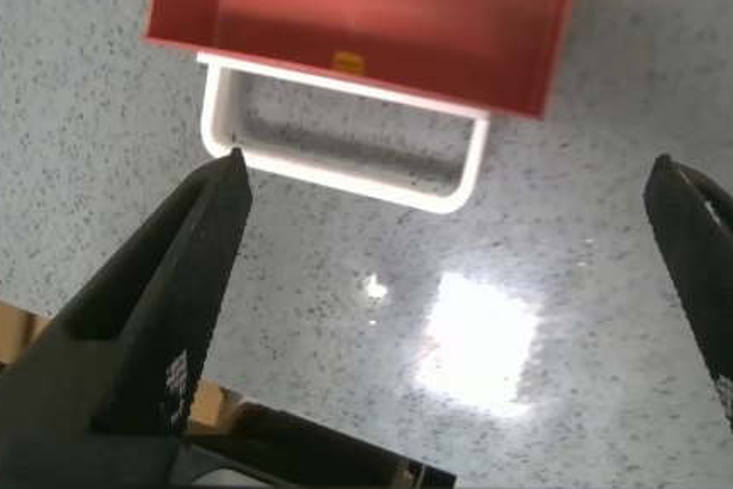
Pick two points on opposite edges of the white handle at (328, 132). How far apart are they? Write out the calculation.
True size ≈ 14.9 cm
Endpoints: (203, 105), (478, 166)
Size in the image = √((478 - 203)² + (166 - 105)²) = 282 px
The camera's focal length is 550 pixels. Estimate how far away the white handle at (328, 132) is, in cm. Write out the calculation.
Distance = focal length · true size / size in the image = 550 · 14.9 / 282 = 29.1 cm
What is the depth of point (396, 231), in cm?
32.1
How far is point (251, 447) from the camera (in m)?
0.43
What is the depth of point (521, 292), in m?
0.31
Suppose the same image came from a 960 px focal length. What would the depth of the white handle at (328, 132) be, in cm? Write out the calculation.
Distance = focal length · true size / size in the image = 960 · 14.9 / 282 = 50.7 cm
